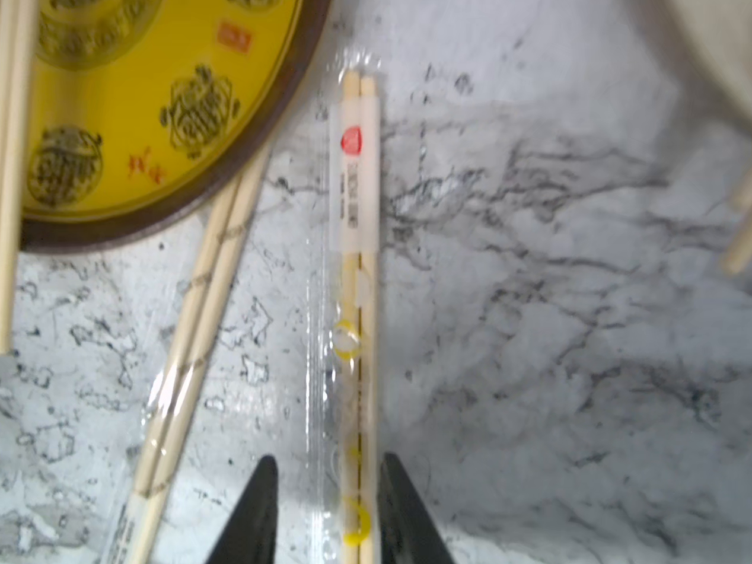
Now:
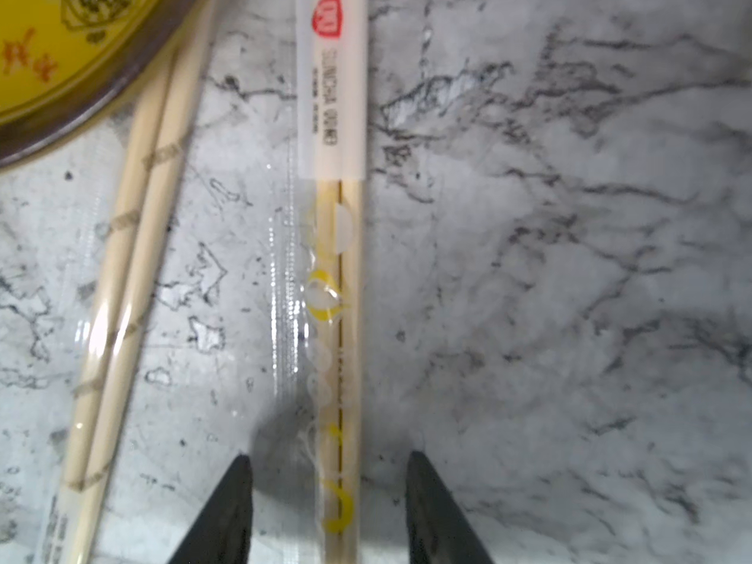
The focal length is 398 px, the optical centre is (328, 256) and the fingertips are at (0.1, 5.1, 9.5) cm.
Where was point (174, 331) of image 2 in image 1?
[229, 366]
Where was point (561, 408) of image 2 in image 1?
[545, 441]
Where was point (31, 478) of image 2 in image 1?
[105, 488]
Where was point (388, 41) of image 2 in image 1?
[395, 154]
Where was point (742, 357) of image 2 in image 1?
[695, 401]
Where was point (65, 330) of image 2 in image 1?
[147, 363]
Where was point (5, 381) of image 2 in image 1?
[95, 404]
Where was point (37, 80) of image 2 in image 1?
[151, 182]
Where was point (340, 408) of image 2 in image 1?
[359, 433]
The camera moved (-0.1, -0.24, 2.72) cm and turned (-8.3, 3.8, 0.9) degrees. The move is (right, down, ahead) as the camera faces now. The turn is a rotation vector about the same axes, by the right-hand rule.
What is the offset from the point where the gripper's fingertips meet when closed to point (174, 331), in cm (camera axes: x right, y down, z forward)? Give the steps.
Same point in image 1: (229, 366)
Lens distortion: small
Corrected for the turn = (229, 366) rotated by (8.3, -3.8, -0.9) degrees = (205, 309)
Parallax in x = 205 - 174 = 31 px
Pixels from centre = 205 - 328 = -123 px
Depth = (focal length * move right - pixels from centre * move ahead) / parallax = (398 * (-0.1) - (-123) * 2.72) / 31 = (-39.8 - (-334.56)) / 31 = 294.76 / 31 = 9.5 cm
Right of the camera = (x - centre x) * depth / focal length = (174 - 328) * 9.5 / 398 = -3.7 cm
Down from the camera = (y - centre y) * depth / focal length = (331 - 256) * 9.5 / 398 = 1.8 cm
From the fingertips = (right, down, depth) - fingertips = (-3.7, 1.8, 9.5) - (0.1, 5.1, 9.5) = (-3.8, -3.3, 0.0) cm
Is that point where the fingertips would close? no
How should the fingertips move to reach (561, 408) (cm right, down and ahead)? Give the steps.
Same point in image 1: (545, 441)
Lens distortion: small
Corrected for the turn = (545, 441) rotated by (8.3, -3.8, -0.9) degrees = (504, 367)
Parallax in x = 504 - 561 = -57 px
Pixels from centre = 504 - 328 = 176 px
Depth = (focal length * move right - pixels from centre * move ahead) / parallax = (398 * (-0.1) - 176 * 2.72) / (-57) = (-39.8 - 478.72) / (-57) = -518.52 / (-57) = 9.1 cm
Right of the camera ≈ 5.4 cm
Down from the camera ≈ 3.3 cm
From the fingertips = (right, down, depth) - fingertips = (5.4, 3.3, 9.1) - (0.1, 5.1, 9.5) = (5.3, -1.8, -0.4) cm
Is that point where the fingertips would close? no
